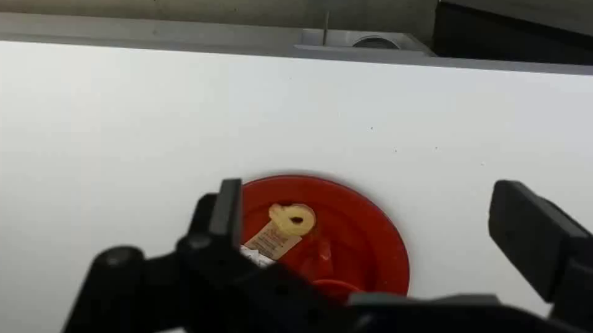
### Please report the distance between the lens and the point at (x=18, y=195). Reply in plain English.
The depth is 56.4 cm.

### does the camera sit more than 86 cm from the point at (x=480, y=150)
no

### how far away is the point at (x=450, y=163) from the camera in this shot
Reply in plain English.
Around 49.8 cm.

